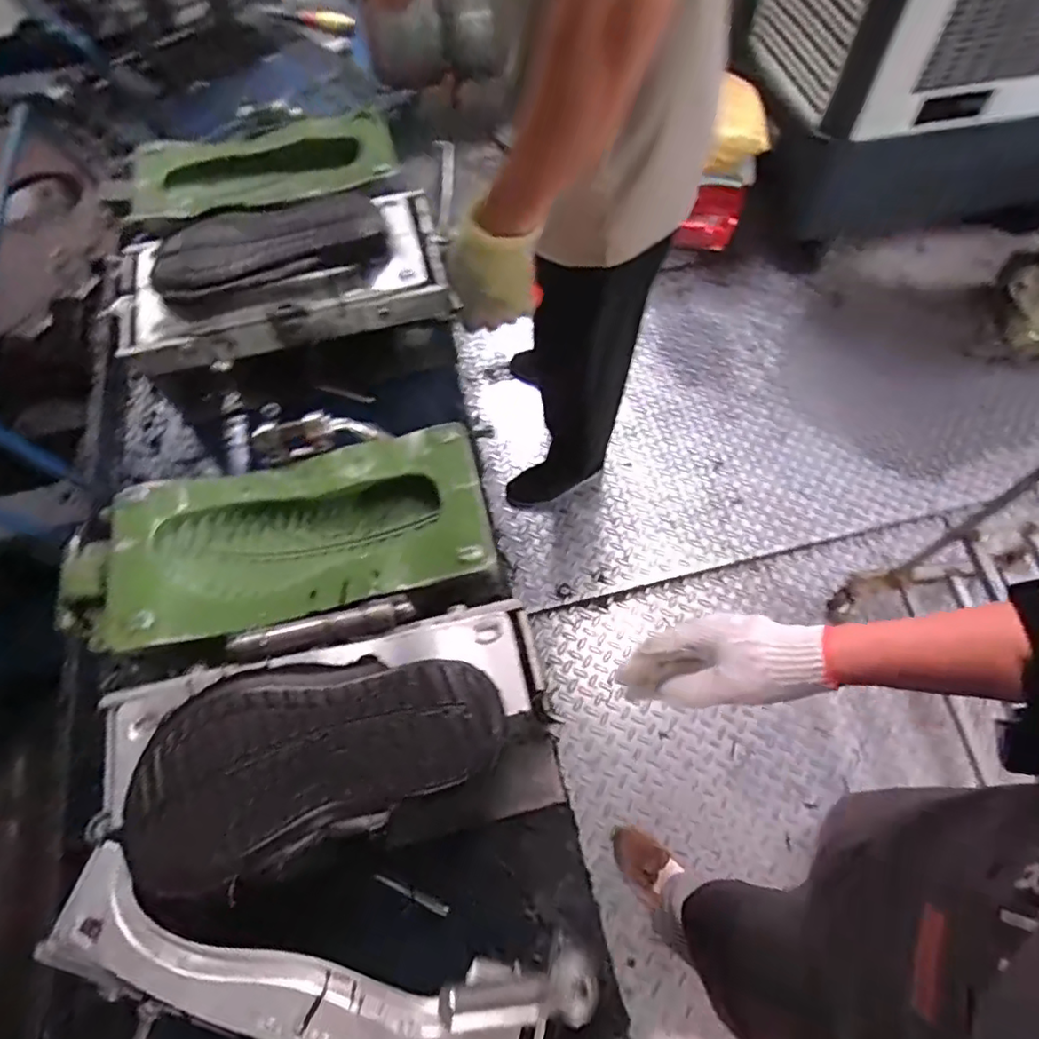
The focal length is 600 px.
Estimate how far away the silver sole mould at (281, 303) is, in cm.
73.5
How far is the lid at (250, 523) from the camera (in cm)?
58.2
